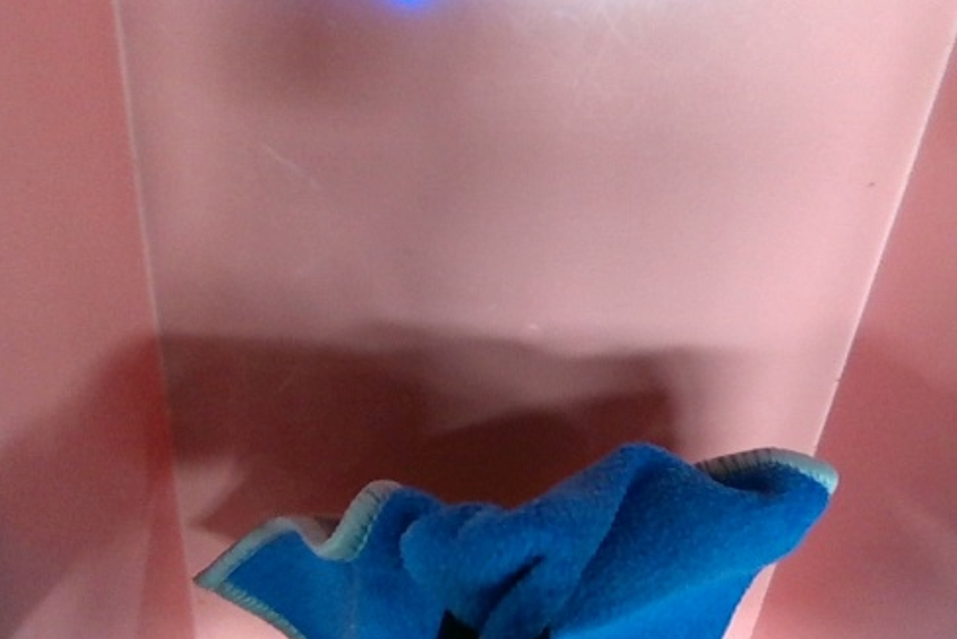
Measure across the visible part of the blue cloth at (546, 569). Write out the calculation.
Actual span ≈ 12.4 cm
Edges: (215, 563), (755, 574)
Apparent span = √((755 − 215)² + (574 − 563)²) = 540 px
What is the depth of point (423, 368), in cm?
23.8
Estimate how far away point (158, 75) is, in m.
0.187
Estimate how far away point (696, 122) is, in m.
0.214
